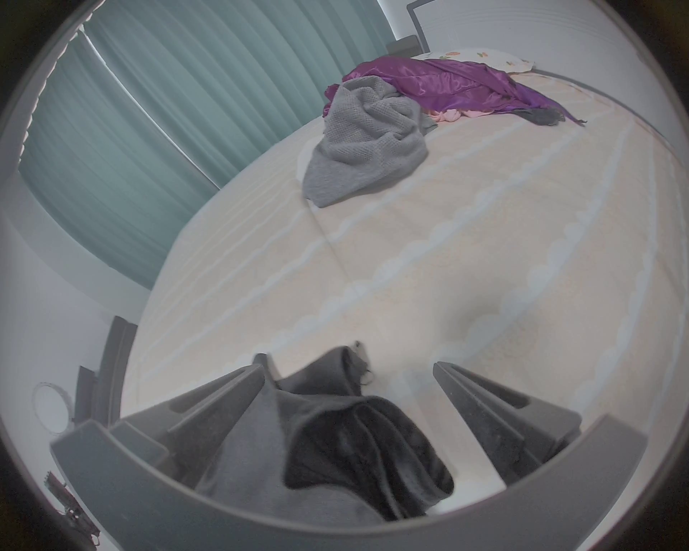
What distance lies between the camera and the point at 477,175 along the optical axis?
151 millimetres

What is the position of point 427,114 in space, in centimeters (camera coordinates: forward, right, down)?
(23.2, 13.8, -26.5)

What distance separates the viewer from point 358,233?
18.2 cm

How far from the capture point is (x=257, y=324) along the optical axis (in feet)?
0.60

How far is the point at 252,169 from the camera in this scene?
73.1 cm

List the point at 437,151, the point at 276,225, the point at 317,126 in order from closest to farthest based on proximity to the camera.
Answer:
the point at 437,151, the point at 276,225, the point at 317,126

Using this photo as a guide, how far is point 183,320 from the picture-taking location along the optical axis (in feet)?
0.94

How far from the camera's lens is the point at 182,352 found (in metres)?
0.23

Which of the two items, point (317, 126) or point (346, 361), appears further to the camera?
point (317, 126)

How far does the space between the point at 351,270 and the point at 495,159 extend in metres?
0.21

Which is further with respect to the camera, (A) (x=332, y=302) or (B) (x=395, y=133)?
(B) (x=395, y=133)

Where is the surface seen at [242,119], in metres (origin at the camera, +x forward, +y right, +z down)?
(0.923, -0.683, -1.050)

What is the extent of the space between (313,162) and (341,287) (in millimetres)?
194

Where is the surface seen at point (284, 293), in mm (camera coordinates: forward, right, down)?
(187, -61, 18)

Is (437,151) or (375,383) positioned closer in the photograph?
(375,383)

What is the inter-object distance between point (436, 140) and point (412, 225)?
0.17 metres

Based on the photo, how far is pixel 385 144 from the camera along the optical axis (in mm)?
168

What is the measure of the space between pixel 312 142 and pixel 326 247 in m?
0.24

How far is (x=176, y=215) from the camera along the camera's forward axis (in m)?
1.21

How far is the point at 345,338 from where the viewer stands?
0.13 metres

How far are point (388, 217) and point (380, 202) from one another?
2.7 cm

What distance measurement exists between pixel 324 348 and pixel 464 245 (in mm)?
132

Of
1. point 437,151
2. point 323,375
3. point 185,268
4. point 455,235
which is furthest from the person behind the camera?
point 185,268
